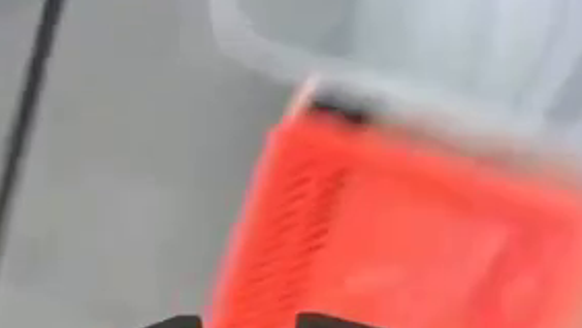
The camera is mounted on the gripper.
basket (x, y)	(426,273)
